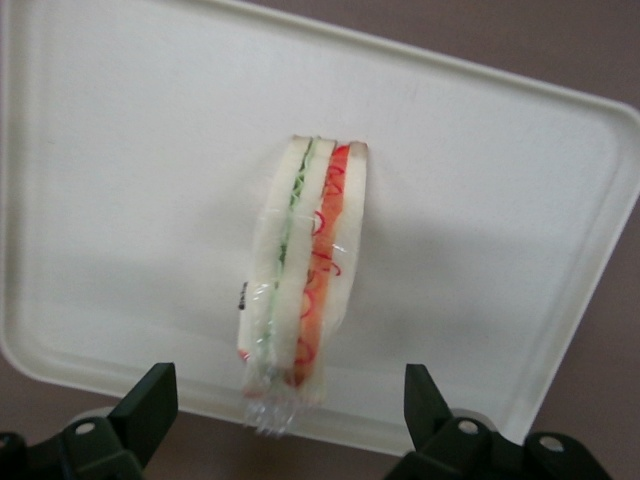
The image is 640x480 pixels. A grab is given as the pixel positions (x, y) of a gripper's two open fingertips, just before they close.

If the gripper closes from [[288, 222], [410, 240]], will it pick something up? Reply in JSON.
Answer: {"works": false, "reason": "finger_hits_object"}

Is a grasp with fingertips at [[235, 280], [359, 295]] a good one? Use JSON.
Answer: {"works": true}

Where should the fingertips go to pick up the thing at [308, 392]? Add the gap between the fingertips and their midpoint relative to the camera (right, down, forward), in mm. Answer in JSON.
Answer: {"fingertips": [[232, 259], [370, 284]], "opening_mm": 74, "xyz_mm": [-11, 14, 206]}

